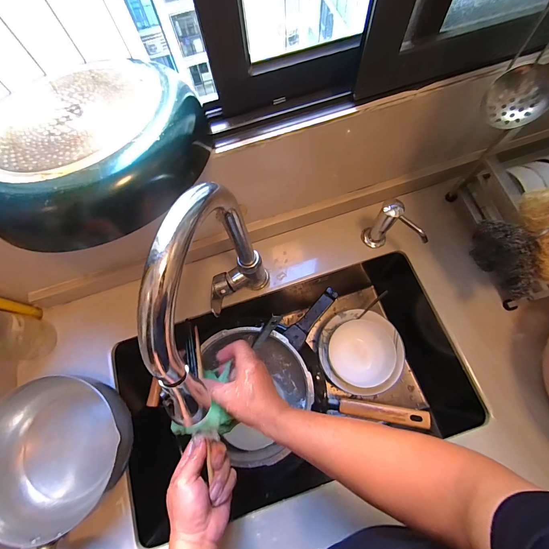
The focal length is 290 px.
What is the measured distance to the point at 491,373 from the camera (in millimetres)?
512

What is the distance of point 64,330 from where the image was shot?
60.3 centimetres

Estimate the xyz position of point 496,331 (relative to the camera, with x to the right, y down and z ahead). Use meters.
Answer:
(0.418, 0.108, 0.538)

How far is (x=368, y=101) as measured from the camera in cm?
40.6

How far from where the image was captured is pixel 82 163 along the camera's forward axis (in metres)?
0.296

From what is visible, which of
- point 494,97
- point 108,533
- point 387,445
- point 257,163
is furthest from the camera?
point 257,163

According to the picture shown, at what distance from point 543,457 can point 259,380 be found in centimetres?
48.8

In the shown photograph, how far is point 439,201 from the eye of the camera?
64.8 cm

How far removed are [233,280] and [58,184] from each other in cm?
29.9

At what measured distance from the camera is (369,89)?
0.395 metres

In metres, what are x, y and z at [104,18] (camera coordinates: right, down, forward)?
(-0.229, -0.345, 0.398)

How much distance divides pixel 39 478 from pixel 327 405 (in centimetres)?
52.9

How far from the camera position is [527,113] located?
0.359 meters

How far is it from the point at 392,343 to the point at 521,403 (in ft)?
0.809

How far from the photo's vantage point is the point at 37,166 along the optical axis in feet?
0.992

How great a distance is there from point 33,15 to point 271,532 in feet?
2.612

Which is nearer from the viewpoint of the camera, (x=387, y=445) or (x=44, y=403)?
(x=387, y=445)

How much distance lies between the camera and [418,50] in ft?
1.235

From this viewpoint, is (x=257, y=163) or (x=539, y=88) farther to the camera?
(x=257, y=163)

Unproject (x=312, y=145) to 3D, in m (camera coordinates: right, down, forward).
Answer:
(0.095, -0.315, 0.713)

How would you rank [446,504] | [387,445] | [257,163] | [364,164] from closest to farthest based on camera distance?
1. [446,504]
2. [387,445]
3. [364,164]
4. [257,163]

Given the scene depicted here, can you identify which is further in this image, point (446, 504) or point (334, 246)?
point (334, 246)

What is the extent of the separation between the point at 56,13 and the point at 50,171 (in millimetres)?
249
